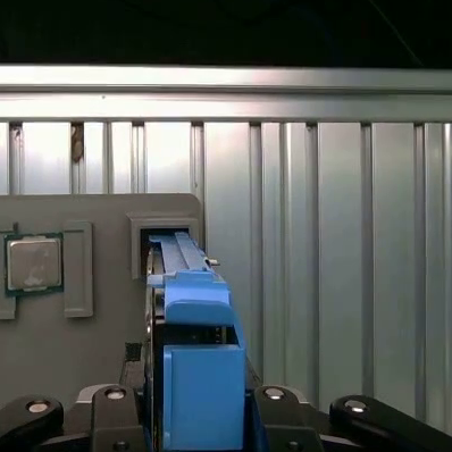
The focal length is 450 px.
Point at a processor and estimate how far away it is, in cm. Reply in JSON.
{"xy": [33, 265], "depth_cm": 27.7}
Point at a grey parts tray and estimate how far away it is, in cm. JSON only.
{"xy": [106, 356], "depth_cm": 28.9}
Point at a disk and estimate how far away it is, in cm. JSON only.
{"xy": [198, 367], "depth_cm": 11.2}
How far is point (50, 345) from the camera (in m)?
0.286
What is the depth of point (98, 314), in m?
0.289
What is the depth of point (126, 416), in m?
0.100
